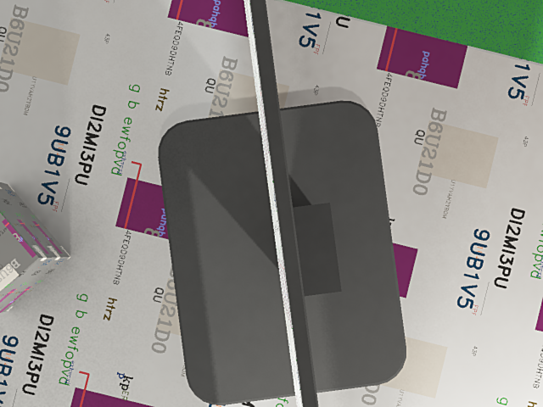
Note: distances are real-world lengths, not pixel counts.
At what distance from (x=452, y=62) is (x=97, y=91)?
0.276 meters

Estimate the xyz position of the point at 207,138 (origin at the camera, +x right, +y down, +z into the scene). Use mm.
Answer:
(-49, -50, 1362)

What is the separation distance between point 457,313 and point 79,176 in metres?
0.310

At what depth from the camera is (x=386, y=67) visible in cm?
137.4

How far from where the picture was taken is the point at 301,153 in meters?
1.362

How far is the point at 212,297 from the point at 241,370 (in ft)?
0.198

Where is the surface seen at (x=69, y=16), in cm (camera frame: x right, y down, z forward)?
(-15.6, -14.5, 137.4)

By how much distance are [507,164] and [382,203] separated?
0.337 feet

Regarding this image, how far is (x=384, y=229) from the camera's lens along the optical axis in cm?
136.1

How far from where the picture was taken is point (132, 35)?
1.374 meters

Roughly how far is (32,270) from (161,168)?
175 mm

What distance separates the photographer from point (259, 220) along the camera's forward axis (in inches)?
53.56

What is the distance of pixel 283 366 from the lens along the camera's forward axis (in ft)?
4.454

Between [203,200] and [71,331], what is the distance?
0.471ft

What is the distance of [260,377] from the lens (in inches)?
53.44

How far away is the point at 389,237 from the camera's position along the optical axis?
4.464 feet

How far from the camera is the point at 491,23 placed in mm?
2218

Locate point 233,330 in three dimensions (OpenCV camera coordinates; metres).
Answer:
(-0.029, 0.097, 1.358)
